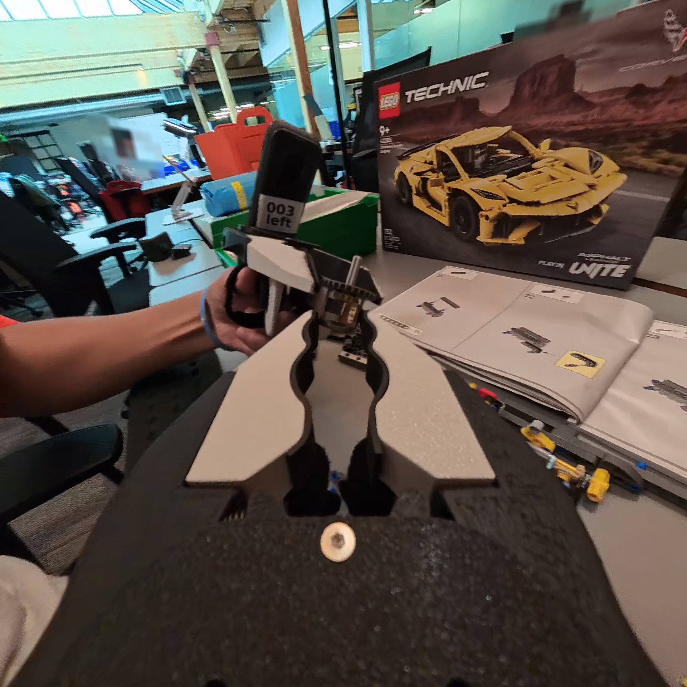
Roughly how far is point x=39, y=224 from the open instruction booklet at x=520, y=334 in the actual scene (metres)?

~1.722 m

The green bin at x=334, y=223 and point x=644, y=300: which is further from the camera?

the green bin at x=334, y=223

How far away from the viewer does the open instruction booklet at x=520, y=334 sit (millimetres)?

~315 mm

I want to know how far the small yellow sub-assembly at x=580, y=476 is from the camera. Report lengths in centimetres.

~19.3 cm

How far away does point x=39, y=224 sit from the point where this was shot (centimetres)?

~116.3 cm

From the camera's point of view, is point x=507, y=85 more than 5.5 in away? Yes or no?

yes

